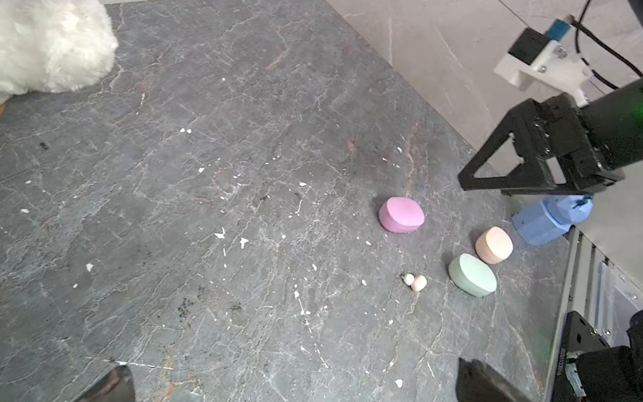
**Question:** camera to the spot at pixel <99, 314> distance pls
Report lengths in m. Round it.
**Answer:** Roughly 0.25m.

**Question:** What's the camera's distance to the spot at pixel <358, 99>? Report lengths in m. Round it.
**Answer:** About 0.57m from the camera.

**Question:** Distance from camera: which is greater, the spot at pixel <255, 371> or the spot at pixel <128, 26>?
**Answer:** I think the spot at pixel <128, 26>.

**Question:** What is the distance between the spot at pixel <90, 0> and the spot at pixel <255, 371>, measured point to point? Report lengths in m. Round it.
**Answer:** Straight line: 0.30m.

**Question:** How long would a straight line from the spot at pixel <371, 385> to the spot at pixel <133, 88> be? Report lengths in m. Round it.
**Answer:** About 0.39m.

